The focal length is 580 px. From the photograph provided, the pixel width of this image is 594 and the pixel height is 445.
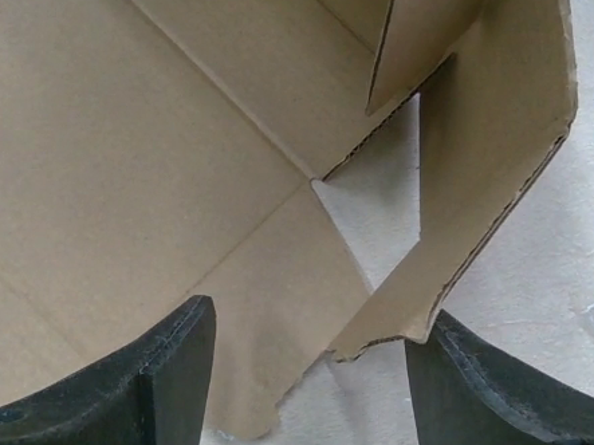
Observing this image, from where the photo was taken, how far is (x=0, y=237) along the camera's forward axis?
18.6 cm

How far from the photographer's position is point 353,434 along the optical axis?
0.594 feet

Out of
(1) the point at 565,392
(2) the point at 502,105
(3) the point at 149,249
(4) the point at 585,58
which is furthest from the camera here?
(4) the point at 585,58

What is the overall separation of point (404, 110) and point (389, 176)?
2.5cm

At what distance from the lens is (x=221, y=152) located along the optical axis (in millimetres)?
198

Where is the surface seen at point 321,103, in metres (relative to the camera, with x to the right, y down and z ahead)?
(0.009, -0.041, 0.204)

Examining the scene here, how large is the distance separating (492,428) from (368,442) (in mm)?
115

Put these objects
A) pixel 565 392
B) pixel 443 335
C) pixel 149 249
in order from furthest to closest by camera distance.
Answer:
pixel 149 249 → pixel 443 335 → pixel 565 392

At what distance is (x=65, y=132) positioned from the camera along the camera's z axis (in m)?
0.195

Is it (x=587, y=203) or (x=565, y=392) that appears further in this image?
(x=587, y=203)

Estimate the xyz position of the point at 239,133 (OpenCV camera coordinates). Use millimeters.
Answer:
(-19, -30, 200)

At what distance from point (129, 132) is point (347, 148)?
0.241 ft

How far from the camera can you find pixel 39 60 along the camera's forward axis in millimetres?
200

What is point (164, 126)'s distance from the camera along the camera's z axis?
7.80 inches

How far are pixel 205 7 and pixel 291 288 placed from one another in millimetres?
104

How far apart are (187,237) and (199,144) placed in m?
0.032

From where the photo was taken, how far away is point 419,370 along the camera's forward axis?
4.92 inches

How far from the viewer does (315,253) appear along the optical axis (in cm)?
19.3

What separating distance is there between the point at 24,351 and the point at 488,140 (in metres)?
0.148

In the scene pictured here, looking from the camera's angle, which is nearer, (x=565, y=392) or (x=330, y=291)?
(x=565, y=392)

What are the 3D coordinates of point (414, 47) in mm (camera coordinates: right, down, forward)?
(32, -48, 160)

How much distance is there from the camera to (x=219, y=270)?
0.621ft

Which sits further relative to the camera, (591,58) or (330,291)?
(591,58)
